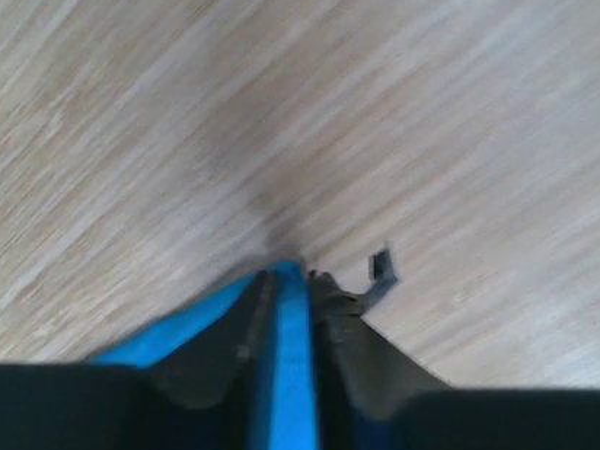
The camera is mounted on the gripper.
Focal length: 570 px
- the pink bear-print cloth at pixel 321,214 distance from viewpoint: Pink bear-print cloth not found.
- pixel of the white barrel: No white barrel in this image.
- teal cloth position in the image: 290,361
